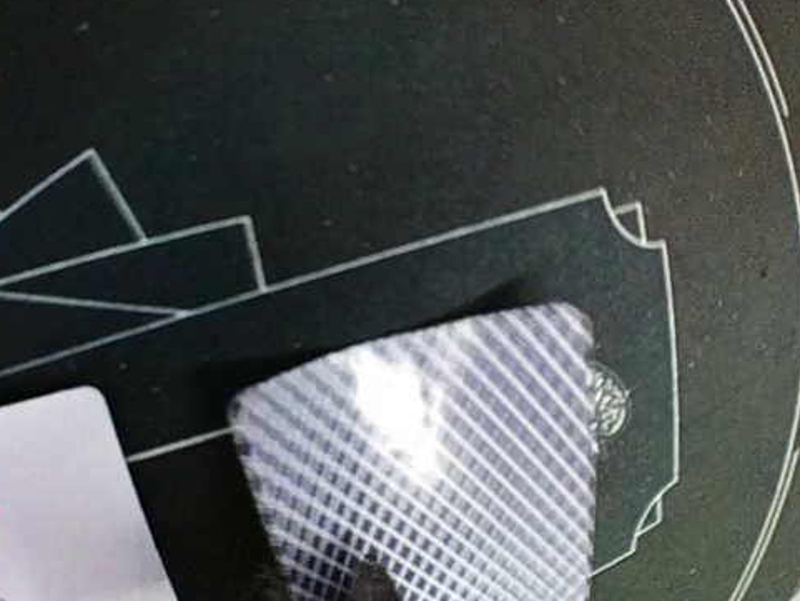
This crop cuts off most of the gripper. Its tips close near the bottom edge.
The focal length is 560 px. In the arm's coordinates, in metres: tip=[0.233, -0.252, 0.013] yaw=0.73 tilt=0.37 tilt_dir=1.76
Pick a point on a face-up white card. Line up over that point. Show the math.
Face-up white card: at (0, 521)
Going straight down, the gripper lands at: (321, 576)
Offset right in the image ≈ -0.055 m
Offset up in the image ≈ 0.016 m
Image right, in the arm's axes = (cos(yaw), sin(yaw)) = (cos(0.73), sin(0.73)) = (0.745, 0.667)
Image up, in the arm's axes = (-sin(yaw), cos(yaw)) = (-0.667, 0.745)
Move = offset right × image right + offset up × image up = -0.055 × (0.745, 0.667) + 0.016 × (-0.667, 0.745) = (-0.052, -0.025) m
Goal = tip + move = (0.233, -0.252) + (-0.052, -0.025) = (0.181, -0.277) m
Distance to move = √((-0.052)² + (-0.025)²) = 0.058 m
Lined up already (within 0.02 m)? 0.058 ≥ 0.02, so no
